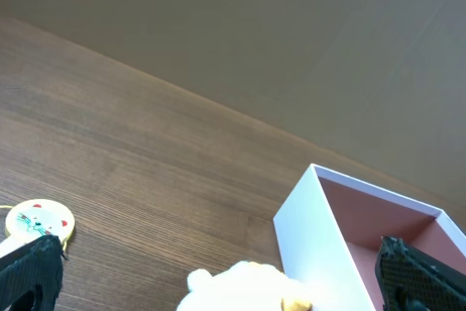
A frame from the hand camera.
(1) Robot self-check: advance 0.08 metres in gripper direction; still short of the box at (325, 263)?
1: No
2: Yes
Solution: 2
(2) Where is the box left-right relative to the gripper fingers, and how far?
1: 0.087 metres right
2: 0.087 metres left
Solution: 1
(3) What vertical offset, in the gripper frame, lies between the box and the gripper's approach axis?
1: 0.145 metres up
2: 0.145 metres down
Solution: 2
